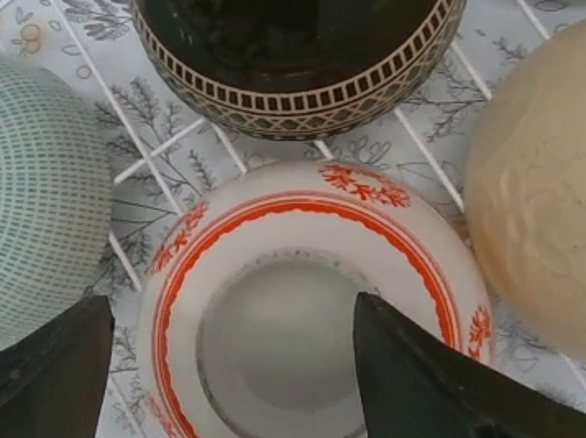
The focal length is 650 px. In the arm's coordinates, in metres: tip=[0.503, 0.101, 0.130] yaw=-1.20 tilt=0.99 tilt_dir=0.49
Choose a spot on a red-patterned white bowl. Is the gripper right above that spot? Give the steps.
Red-patterned white bowl: pixel (260, 273)
Spot straight below the gripper: (244, 308)
Error right in the picture ≈ 0.005 m
Error up in the picture ≈ 0.009 m
Picture right, in the arm's axes = (cos(yaw), sin(yaw)) = (cos(-1.20), sin(-1.20)) = (0.362, -0.932)
Picture up, in the arm's axes = (-sin(yaw), cos(yaw)) = (0.932, 0.362)
Move = error right * picture right + error up * picture up = 0.005 * (0.362, -0.932) + 0.009 * (0.932, 0.362) = (0.010, -0.001) m
Target = tip + move = (0.503, 0.101) + (0.010, -0.001) = (0.513, 0.100) m
Distance to move = sqrt(0.010^2 + (-0.001)^2) = 0.010 m
Lined up (within 0.02 m)? 0.010 < 0.02, so yes
